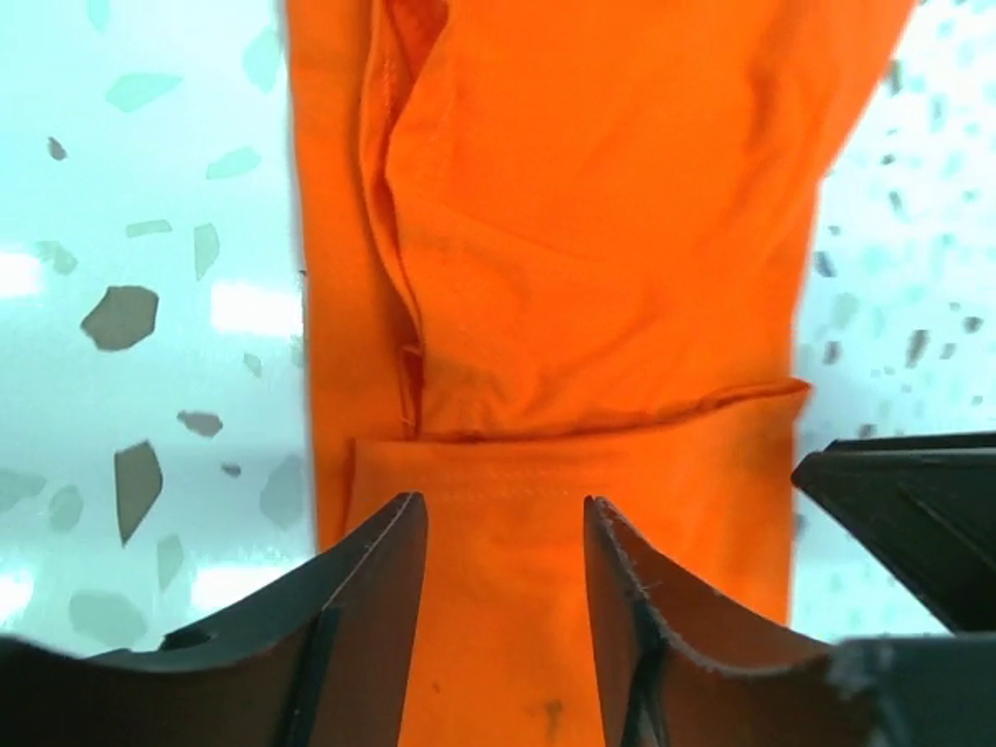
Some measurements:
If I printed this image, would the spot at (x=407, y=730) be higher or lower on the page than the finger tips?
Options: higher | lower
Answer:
lower
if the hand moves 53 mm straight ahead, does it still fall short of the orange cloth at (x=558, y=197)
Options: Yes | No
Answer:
Yes
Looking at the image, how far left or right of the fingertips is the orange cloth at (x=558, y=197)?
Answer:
15 mm right.
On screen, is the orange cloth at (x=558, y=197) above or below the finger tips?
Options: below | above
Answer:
above
